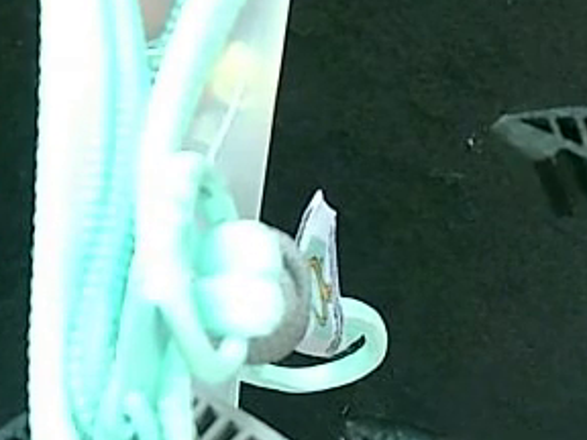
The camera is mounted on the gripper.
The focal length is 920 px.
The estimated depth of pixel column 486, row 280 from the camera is 298 millimeters.
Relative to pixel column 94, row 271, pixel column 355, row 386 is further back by 191 millimeters.
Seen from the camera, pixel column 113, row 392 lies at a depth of 104 millimeters.
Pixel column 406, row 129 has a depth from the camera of 309 millimeters.
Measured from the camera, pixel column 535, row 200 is 301 millimeters away.
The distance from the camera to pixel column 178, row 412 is 107 millimeters.
